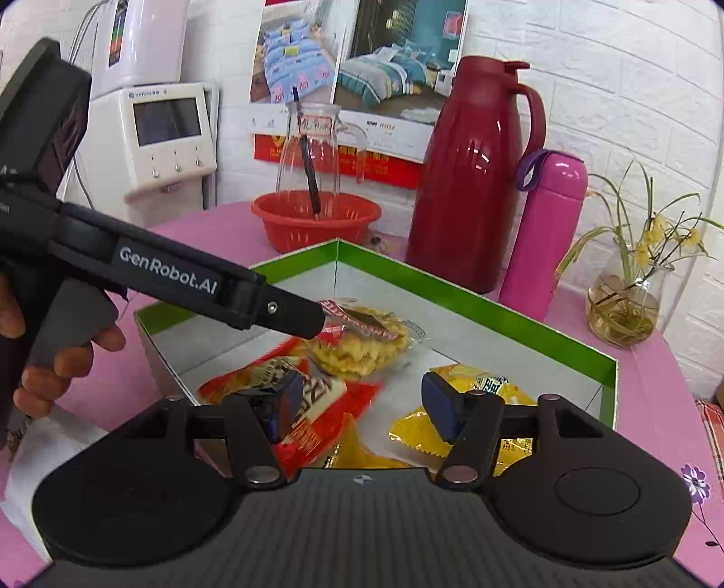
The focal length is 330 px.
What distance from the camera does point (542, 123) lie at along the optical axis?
0.296 meters

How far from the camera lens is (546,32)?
12.54 inches

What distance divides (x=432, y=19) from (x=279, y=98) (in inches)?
12.17

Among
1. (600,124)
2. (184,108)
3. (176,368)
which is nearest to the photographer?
(176,368)

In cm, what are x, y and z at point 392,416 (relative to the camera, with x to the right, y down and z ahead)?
(2.1, 8.8, 23.1)

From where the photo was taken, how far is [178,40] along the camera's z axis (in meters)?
0.502

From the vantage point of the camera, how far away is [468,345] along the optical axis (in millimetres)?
273

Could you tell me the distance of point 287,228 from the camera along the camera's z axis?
1.346 feet

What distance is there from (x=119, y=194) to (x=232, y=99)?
314 millimetres

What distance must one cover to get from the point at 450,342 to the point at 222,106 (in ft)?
2.271

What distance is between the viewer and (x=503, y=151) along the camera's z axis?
34.5 centimetres

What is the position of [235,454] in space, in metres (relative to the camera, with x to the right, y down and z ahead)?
(-0.026, 0.033, 0.060)

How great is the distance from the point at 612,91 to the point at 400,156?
0.349 m

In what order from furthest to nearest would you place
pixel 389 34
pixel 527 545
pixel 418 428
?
1. pixel 389 34
2. pixel 418 428
3. pixel 527 545

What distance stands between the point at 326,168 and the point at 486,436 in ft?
1.444

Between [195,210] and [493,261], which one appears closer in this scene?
[493,261]

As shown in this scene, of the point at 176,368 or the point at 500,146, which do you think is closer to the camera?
the point at 176,368

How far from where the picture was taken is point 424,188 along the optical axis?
41.8 cm

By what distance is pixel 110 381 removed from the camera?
0.698ft

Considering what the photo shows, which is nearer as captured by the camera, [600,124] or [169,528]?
[169,528]

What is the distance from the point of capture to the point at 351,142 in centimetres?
49.7

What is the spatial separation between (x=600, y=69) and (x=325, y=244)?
0.459m

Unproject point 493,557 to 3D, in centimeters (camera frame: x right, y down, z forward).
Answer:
(1.9, 3.9, 3.6)
